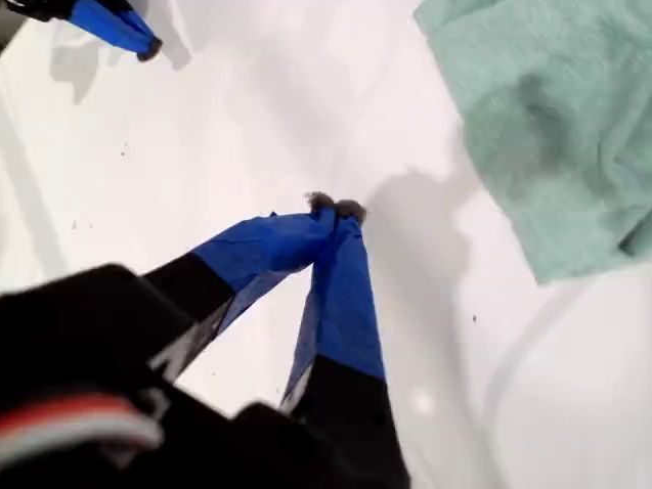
Operator: Which one's nearer, point (440, 147) or point (625, 431)?
Robot: Point (625, 431).
Operator: I wonder if point (438, 327) is further away from the camera than point (97, 129).
Robot: No.
Operator: Work out how far point (378, 117) is from the camera's viewpoint. Roughly is fine.
Robot: About 0.33m.
Operator: What depth does the camera see point (362, 152) at? Roughly is fine.
Robot: About 0.33m.
